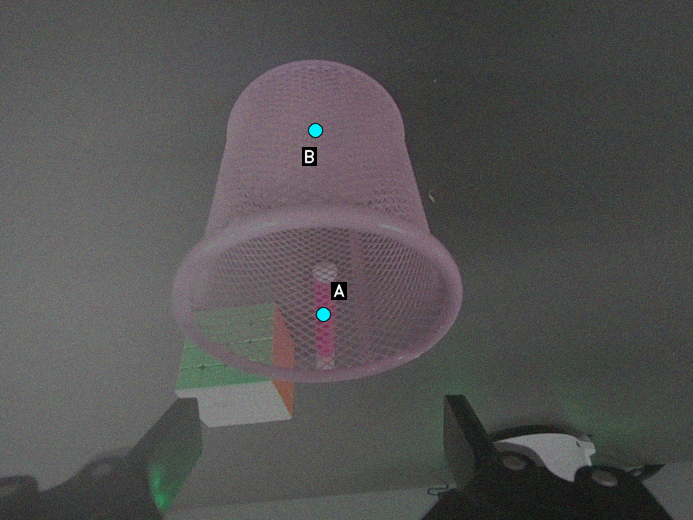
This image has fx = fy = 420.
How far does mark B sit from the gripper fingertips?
around 109 millimeters
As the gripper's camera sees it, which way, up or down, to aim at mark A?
up
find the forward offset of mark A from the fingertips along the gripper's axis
around 18 millimeters
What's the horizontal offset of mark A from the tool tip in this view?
1 millimeter to the left
